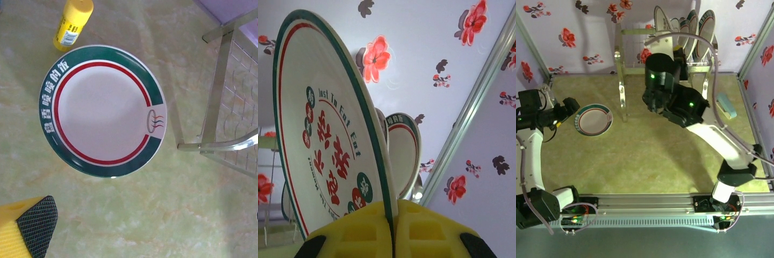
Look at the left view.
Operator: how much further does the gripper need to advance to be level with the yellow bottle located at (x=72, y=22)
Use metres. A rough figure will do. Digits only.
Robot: 0.20
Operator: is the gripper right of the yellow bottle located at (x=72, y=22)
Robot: Yes
